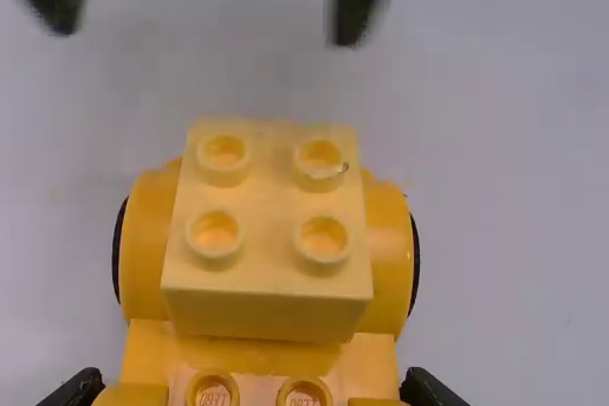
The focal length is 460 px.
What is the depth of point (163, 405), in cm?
7.9
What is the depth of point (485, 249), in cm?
12.1
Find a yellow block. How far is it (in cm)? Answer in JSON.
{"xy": [267, 253], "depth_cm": 7.2}
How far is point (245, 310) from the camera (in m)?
0.075
